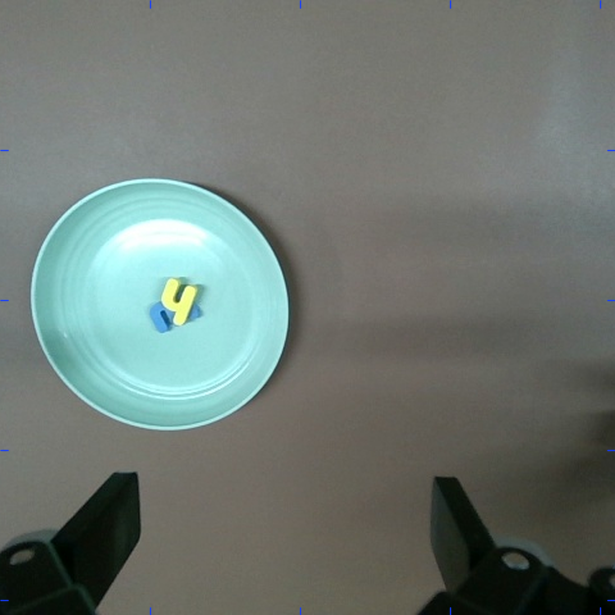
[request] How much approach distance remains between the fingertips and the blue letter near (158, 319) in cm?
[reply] 23.8 centimetres
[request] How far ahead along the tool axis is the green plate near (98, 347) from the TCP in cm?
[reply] 24.6 centimetres
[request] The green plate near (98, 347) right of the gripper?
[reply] no
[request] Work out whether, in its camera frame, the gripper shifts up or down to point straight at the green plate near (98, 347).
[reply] up
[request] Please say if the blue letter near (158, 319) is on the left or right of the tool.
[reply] left
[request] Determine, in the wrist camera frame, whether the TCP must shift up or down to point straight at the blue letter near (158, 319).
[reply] up
